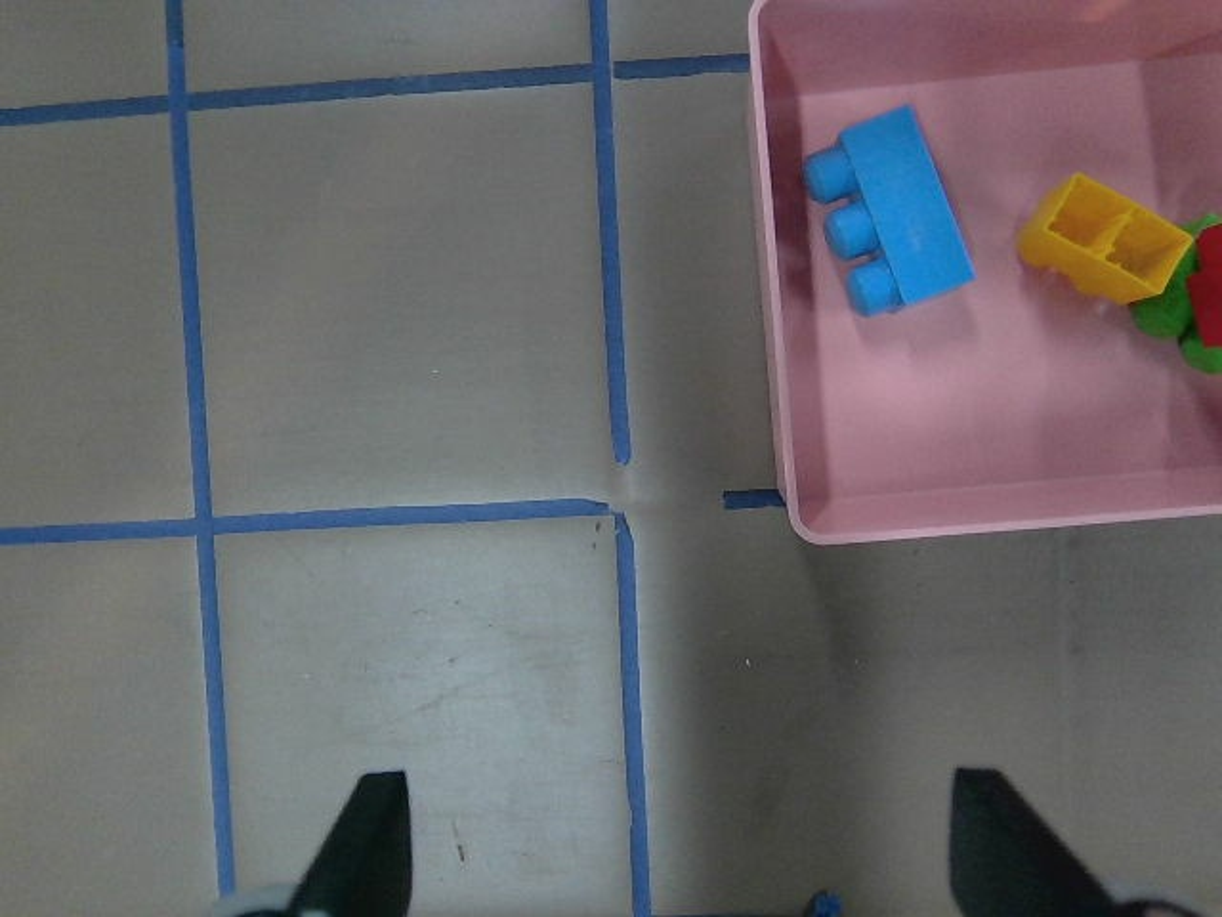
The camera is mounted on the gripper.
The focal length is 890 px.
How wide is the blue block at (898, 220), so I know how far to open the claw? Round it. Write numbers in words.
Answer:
Six centimetres.
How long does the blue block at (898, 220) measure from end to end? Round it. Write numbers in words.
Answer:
Nine centimetres.
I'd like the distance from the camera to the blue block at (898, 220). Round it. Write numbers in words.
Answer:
Forty-five centimetres.
